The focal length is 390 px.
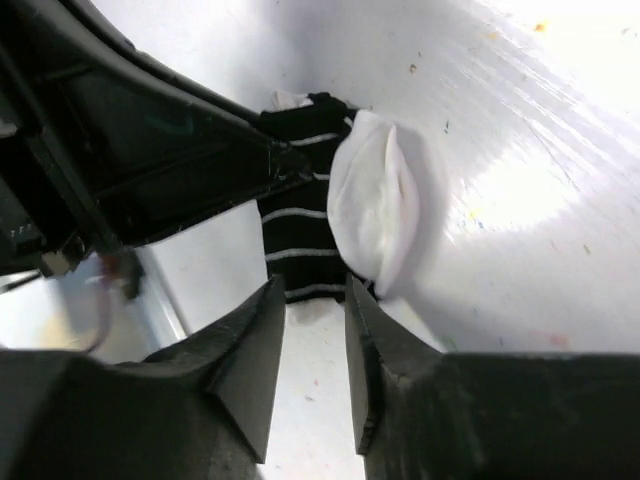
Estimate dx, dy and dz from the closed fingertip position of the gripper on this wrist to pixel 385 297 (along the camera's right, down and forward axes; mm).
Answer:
(30, 7, 21)

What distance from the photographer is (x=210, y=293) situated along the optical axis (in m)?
0.30

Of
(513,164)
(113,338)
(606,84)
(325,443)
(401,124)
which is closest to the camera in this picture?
(606,84)

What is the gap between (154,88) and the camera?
0.13 m

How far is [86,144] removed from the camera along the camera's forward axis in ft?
0.43

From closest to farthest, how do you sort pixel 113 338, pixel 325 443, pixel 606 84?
pixel 606 84 < pixel 325 443 < pixel 113 338

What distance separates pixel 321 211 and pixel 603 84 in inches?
3.93

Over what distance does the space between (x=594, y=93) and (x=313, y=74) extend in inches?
4.48

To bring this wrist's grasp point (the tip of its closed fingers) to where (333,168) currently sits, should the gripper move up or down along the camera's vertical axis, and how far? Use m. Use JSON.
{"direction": "up", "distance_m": 0.044}

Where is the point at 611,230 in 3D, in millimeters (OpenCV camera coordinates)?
(77, -2, 106)

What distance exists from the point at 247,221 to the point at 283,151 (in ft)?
0.32

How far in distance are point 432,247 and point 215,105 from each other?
0.10 metres

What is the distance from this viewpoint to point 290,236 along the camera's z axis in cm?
16.6

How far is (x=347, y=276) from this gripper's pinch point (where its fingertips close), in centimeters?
1.5

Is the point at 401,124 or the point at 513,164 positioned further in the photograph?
the point at 401,124

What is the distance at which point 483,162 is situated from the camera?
0.13m

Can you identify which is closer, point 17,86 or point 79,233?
point 17,86

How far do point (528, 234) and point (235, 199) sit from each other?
107 millimetres

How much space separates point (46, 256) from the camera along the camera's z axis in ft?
0.41

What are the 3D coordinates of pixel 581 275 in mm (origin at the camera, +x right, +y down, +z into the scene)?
(74, 11, 113)

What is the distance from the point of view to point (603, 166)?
4.12 inches

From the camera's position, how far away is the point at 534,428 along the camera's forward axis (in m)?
0.03

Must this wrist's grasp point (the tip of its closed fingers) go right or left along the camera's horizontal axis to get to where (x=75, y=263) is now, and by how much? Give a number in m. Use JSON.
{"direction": "left", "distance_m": 0.080}

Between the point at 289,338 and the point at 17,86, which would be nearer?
the point at 17,86

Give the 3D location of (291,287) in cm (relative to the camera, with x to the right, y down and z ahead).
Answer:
(-1.6, 2.1, 16.8)

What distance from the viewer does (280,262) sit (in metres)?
0.17

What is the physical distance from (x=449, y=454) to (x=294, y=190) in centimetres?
13.2
